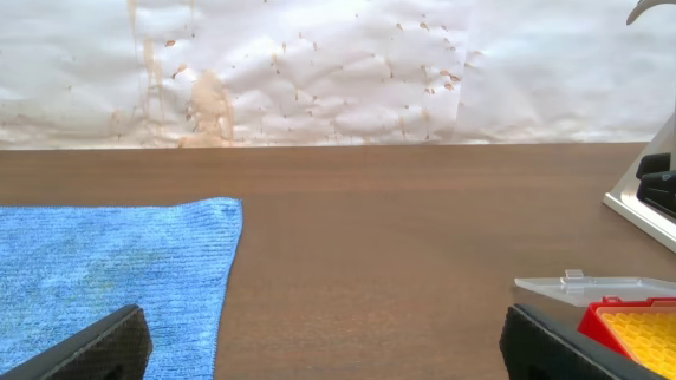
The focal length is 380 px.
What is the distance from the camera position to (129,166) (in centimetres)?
53.4

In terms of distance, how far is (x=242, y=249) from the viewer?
38.8 cm

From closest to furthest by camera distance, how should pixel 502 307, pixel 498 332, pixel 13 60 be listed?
pixel 498 332 → pixel 502 307 → pixel 13 60

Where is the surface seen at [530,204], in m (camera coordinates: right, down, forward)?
(0.238, 0.018, 0.489)

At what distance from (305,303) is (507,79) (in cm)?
49.0

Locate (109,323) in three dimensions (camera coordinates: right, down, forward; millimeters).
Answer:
(-51, 30, 83)

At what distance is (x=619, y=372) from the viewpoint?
2.53 inches

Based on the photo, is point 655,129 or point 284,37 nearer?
point 284,37

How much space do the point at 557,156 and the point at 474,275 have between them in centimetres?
35.3

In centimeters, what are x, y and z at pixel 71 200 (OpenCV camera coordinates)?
(-32.9, 1.2, 45.2)

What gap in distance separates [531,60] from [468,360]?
0.496 m

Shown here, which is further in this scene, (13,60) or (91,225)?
(13,60)

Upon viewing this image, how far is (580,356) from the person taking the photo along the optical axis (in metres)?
0.070

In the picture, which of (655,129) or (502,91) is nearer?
(502,91)

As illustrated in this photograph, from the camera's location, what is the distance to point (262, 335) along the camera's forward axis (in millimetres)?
299

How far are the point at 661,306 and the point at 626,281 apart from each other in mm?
117

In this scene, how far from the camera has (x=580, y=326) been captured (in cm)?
26.9

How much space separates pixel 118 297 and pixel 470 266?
0.326 m

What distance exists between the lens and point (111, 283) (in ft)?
1.088

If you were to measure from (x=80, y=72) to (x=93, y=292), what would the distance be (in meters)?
0.371

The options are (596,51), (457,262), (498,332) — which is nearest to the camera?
(498,332)

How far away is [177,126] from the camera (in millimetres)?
585

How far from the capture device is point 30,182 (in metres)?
0.484
